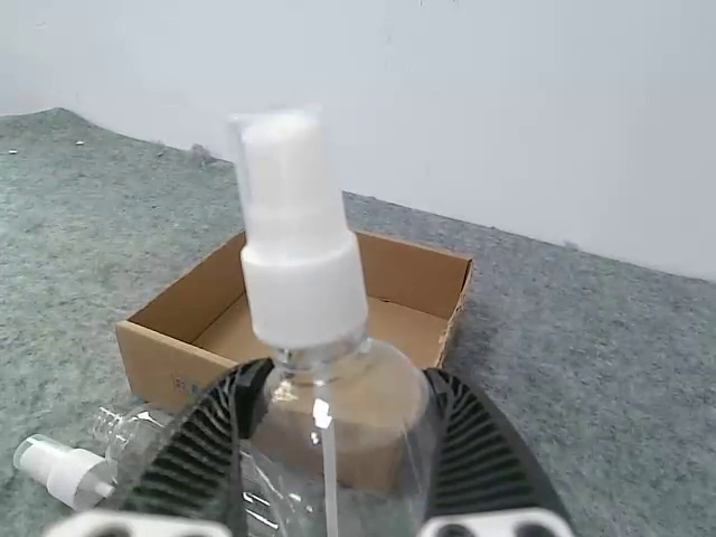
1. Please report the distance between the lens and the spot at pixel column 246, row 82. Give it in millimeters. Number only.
567
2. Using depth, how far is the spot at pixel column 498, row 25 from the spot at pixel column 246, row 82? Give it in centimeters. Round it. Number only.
28
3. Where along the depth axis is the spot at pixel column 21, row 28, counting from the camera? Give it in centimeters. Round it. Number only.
65
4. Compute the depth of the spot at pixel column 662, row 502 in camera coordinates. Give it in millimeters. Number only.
241
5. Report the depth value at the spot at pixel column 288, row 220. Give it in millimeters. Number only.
95
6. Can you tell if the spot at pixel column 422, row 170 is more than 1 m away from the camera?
No.
